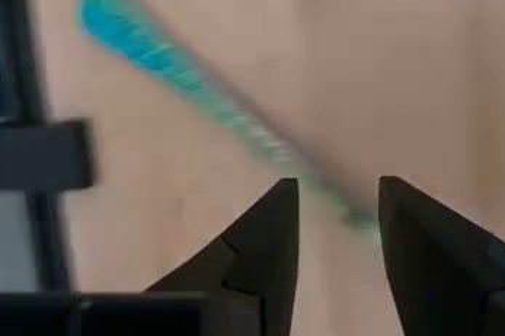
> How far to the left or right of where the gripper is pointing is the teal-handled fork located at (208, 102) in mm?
left 39
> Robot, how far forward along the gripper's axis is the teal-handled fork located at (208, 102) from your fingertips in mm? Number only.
45
